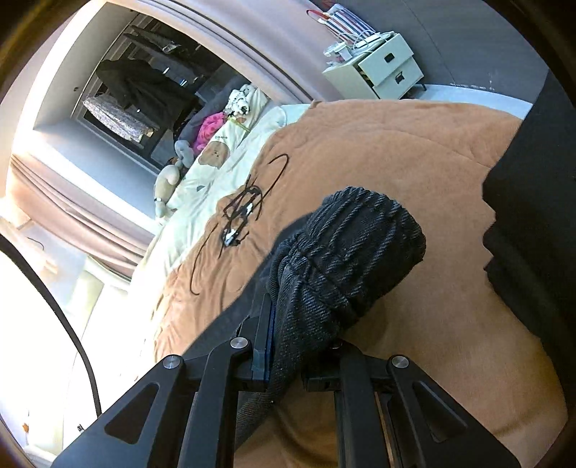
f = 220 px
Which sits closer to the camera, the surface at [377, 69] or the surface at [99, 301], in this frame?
surface at [377, 69]
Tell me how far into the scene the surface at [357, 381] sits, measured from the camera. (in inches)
2.2
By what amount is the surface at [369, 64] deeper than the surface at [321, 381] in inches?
33.6
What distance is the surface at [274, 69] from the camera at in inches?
45.1
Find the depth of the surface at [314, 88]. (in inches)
49.1
